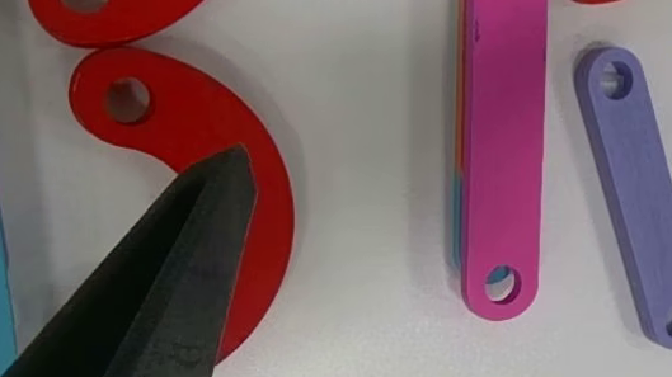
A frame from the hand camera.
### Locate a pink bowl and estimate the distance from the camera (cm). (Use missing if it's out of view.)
missing

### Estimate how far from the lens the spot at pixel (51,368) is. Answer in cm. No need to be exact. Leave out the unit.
9

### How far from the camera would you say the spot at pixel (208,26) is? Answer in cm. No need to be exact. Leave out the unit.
18

